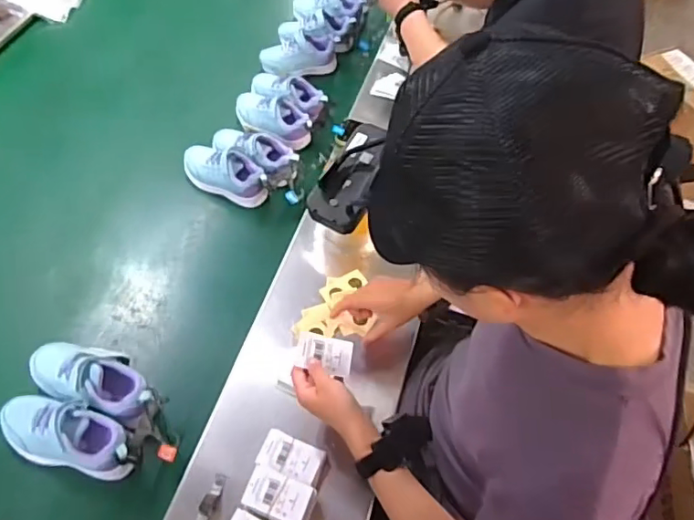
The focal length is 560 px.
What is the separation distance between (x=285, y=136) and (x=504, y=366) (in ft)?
2.185

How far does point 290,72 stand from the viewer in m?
1.109

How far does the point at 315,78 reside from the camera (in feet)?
3.953

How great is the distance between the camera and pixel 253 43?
1.245 metres

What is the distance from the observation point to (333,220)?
18.92 inches

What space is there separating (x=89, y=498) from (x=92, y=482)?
20 mm

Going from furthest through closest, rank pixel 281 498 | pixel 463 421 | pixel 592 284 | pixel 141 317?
1. pixel 141 317
2. pixel 281 498
3. pixel 463 421
4. pixel 592 284

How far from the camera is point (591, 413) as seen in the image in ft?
1.427

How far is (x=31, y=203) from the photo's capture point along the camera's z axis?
3.210 ft

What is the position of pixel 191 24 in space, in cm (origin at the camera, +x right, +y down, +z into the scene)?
(-34.4, -51.8, 123.3)

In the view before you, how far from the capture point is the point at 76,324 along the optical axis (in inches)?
32.70

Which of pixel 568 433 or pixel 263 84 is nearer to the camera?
pixel 568 433

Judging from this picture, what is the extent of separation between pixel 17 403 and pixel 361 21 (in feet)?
3.450

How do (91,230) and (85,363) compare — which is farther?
(91,230)

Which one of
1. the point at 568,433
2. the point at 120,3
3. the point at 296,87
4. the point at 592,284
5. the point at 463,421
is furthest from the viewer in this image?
the point at 120,3

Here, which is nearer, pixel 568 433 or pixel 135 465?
pixel 568 433

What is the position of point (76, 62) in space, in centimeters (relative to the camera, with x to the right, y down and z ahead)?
(-56.8, -41.3, 115.0)

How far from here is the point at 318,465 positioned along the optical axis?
27.43 inches

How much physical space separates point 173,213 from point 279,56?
417mm

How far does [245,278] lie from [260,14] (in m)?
0.722

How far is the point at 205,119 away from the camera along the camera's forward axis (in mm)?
1122

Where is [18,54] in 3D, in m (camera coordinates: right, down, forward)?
(-0.688, -0.431, 1.143)

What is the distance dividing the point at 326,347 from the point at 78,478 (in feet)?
1.229
